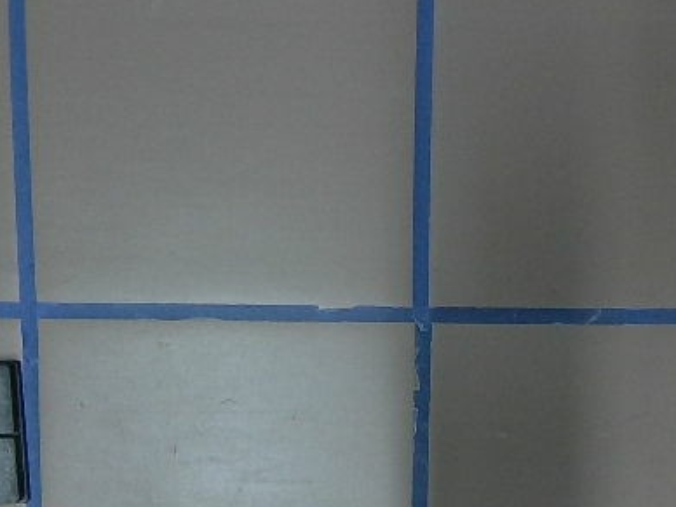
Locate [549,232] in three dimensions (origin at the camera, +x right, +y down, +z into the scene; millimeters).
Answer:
(127, -12, 482)

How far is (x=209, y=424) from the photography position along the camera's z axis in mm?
494

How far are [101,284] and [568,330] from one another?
284 millimetres

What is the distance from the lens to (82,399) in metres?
0.497

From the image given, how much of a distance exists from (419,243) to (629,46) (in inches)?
6.60

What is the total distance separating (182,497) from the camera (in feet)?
1.627

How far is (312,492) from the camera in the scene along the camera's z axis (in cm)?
49.2

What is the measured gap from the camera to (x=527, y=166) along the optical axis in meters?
0.482

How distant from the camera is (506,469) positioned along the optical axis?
48.6cm

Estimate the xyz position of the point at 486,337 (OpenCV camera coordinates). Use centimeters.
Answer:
(9.0, 5.1, 48.5)

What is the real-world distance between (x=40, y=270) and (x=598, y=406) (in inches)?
13.73

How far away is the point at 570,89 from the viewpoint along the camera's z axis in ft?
1.575

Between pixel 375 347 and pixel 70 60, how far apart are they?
0.249m

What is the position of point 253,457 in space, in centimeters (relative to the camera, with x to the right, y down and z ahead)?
(-5.2, 12.6, 49.3)

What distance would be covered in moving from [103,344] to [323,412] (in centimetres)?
14.0

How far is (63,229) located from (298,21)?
0.187m

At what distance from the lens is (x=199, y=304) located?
0.493m

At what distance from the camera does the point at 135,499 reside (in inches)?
19.58
